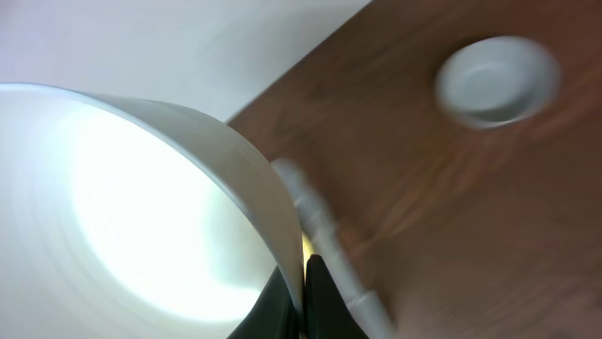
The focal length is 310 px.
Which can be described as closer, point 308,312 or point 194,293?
point 308,312

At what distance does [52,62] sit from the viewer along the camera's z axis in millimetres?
380

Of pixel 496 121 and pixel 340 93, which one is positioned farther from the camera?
pixel 340 93

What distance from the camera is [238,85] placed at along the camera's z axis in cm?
54.2

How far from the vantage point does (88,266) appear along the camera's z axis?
5.37 inches

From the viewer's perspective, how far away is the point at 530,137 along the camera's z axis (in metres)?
0.39

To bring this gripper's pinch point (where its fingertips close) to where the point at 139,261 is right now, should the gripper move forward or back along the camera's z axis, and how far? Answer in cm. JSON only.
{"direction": "forward", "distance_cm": 4.6}

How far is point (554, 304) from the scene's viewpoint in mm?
345

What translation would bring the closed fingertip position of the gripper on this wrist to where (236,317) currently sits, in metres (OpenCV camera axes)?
(-0.028, 0.034, 0.046)

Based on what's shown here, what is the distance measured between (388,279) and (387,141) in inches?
7.90

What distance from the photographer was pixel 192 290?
0.14 metres

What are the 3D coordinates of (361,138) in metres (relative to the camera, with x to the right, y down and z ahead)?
(0.101, -0.047, 0.487)

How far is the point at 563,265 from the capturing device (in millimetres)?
349

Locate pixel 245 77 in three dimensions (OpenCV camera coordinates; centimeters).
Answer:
(-9.2, -15.9, 53.8)

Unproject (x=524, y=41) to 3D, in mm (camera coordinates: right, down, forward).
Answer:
(314, -175, 419)

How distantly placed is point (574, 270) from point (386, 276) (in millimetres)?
211

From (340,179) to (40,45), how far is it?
0.43 metres

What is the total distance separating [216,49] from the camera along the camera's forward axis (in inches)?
18.17

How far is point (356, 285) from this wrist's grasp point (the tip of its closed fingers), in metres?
0.38

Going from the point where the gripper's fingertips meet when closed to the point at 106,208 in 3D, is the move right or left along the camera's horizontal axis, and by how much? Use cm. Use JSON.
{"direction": "left", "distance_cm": 8.4}

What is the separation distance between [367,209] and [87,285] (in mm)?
379

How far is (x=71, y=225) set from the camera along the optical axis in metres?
0.13

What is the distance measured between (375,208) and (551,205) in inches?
8.33

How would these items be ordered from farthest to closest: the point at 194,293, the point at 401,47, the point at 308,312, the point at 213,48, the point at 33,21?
the point at 401,47 > the point at 213,48 > the point at 33,21 > the point at 194,293 > the point at 308,312

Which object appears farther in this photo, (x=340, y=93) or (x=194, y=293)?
(x=340, y=93)

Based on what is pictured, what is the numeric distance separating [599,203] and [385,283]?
0.874ft

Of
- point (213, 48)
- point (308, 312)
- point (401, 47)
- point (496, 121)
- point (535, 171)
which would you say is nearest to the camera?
point (308, 312)
